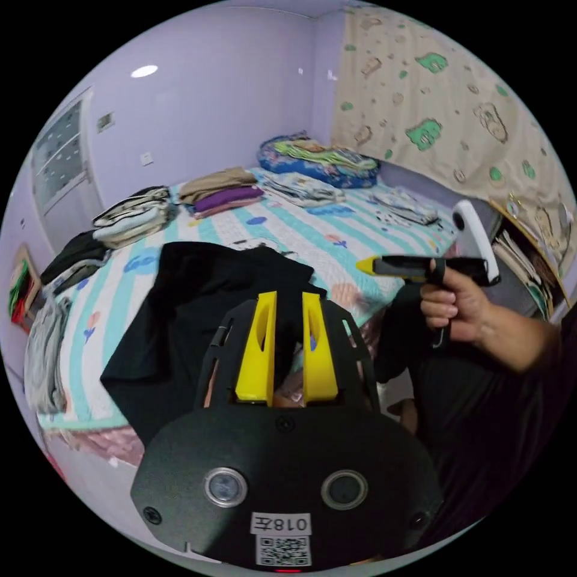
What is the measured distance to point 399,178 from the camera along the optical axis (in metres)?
0.99

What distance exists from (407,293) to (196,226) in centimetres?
77.9

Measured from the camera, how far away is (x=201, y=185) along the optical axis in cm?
61.7

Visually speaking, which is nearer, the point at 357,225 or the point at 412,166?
the point at 357,225

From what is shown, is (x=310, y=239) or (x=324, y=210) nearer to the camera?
(x=310, y=239)

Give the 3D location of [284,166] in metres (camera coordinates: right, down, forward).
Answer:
(-0.048, -1.072, 1.201)

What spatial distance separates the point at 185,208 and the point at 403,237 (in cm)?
106.5

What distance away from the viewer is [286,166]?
1.18 meters

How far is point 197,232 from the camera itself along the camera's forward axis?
0.56 m

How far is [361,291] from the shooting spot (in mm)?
396

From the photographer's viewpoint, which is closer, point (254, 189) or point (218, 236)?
point (218, 236)

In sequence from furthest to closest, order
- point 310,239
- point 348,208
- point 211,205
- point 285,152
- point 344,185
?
point 285,152, point 344,185, point 348,208, point 211,205, point 310,239

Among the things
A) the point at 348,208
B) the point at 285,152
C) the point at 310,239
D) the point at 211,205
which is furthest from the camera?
the point at 285,152

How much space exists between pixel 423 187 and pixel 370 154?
1.643 feet

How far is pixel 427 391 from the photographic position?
0.25m

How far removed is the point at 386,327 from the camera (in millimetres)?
446

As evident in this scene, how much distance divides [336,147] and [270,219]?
118.5 centimetres

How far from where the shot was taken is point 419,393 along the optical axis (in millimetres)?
271

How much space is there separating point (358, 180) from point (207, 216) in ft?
3.59

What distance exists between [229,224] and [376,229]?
59.7 centimetres

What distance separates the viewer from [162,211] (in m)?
0.56

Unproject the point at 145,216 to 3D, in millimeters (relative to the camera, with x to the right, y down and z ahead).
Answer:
(-612, -325, 514)

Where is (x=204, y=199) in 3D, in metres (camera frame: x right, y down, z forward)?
(-0.379, -0.410, 0.621)
